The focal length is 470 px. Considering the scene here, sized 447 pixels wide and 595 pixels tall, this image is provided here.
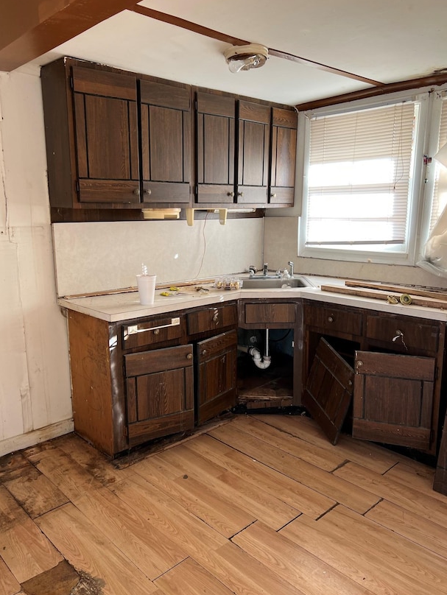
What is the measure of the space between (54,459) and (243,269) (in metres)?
2.18

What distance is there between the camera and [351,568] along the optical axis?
2.05 m

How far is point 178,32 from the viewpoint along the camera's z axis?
2.29 metres

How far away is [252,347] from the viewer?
3.93 metres

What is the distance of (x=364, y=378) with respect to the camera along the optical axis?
286 cm

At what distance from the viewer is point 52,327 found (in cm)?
310

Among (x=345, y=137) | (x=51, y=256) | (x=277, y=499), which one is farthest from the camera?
(x=345, y=137)

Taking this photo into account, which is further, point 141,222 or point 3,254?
point 141,222

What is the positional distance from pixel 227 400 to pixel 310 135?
2.26 metres

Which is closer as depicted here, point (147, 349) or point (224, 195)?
point (147, 349)

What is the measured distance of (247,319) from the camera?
3395 millimetres

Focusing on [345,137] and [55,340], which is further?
[345,137]

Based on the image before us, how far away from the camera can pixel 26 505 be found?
2.48 meters

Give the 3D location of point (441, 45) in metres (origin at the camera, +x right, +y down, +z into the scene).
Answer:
(1.15, -1.33, 2.52)

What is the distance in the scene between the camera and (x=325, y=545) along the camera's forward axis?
219 centimetres

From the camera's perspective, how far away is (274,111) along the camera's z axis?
375 cm

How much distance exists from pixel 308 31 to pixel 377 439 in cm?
229

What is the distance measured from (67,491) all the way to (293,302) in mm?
1880

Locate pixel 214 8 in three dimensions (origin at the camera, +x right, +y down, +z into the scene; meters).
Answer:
(-0.04, -1.22, 2.02)

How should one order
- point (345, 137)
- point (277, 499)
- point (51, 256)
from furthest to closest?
1. point (345, 137)
2. point (51, 256)
3. point (277, 499)

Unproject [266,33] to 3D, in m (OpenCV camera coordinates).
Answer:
(0.21, -1.28, 2.32)

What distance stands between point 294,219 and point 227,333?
1.36m

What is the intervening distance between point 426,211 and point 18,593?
3.19 meters
